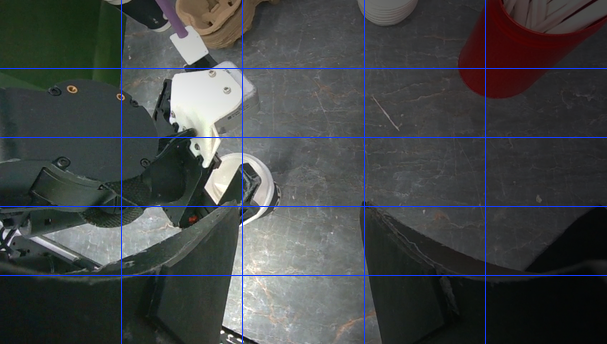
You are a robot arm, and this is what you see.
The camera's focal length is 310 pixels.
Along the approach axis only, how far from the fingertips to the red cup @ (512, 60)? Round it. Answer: Approximately 23 cm
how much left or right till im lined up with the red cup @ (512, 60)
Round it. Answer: 24 cm to the right
